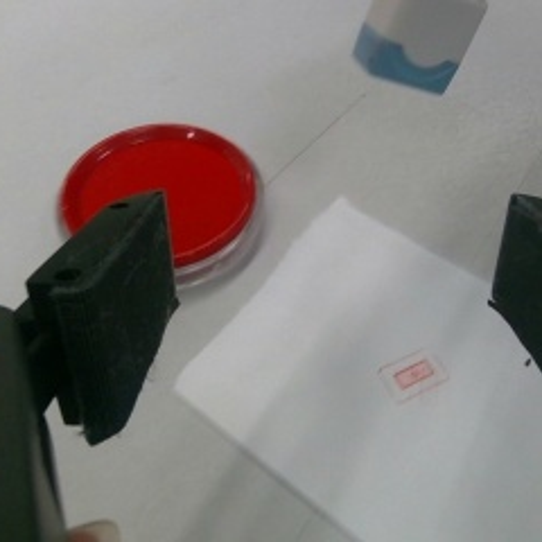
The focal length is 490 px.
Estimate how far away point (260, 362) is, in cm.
16.8
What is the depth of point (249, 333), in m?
0.174
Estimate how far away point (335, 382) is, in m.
0.165
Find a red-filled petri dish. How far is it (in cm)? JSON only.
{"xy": [175, 159], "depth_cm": 20.3}
